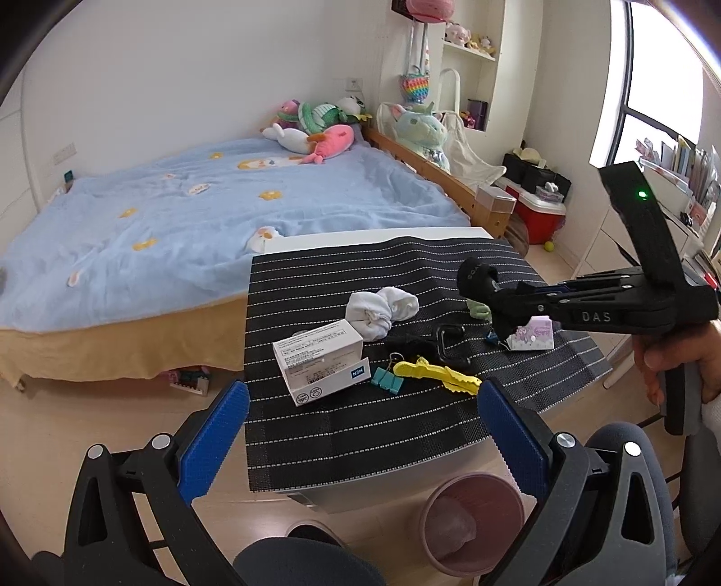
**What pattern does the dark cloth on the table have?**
It has thin, light dashed stripes running across a black background.

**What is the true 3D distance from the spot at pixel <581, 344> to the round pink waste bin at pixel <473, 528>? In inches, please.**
19.4 inches

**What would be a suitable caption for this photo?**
A hand holds a black gripper device near a table of small items in a bedroom.

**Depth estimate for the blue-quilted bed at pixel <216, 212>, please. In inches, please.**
24.3 inches

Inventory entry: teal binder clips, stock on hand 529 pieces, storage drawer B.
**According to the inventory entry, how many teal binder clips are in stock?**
529 pieces

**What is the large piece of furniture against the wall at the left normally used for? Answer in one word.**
Sleeping

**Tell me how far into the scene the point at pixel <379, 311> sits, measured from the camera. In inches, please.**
10.3 inches

